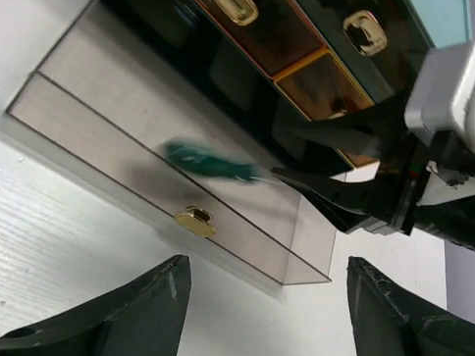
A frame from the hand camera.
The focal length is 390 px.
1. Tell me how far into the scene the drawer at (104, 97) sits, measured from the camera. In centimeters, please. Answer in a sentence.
From the viewpoint of this photo, the drawer at (104, 97) is 34.3 centimeters away.
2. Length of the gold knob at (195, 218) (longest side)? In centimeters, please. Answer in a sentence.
From one end to the other, the gold knob at (195, 218) is roughly 3.3 centimeters.
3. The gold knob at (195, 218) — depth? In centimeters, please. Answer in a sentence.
Along the camera's viewing axis, the gold knob at (195, 218) is 33.7 centimeters out.
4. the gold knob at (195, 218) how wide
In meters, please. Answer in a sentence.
Width-wise, the gold knob at (195, 218) comes in at 0.023 meters.
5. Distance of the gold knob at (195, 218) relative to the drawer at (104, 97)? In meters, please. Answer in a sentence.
The estimated distance from the gold knob at (195, 218) to the drawer at (104, 97) is 0.137 meters.
